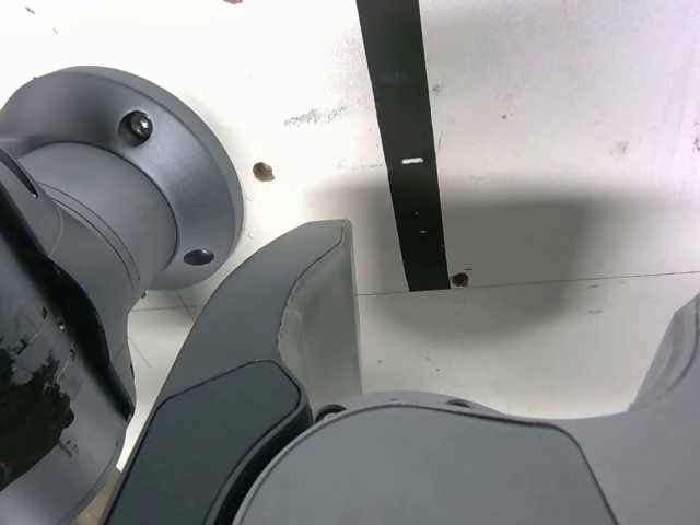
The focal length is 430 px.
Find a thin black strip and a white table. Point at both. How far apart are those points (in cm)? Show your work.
Thin black strip: pixel (405, 142), depth ≈ 16.7 cm
White table: pixel (569, 131), depth ≈ 15.6 cm
Gap in the image plane ≈ 5.9 cm
Depth gap = 16.7 − 15.6 = 1.1 cm
Straight-line distance = √(gap in the image plane² + depth gap²) = √(5.9² + 1.1²) = 6.0 cm
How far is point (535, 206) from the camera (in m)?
0.176
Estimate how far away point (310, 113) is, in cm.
16.4
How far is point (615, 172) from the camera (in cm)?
16.3
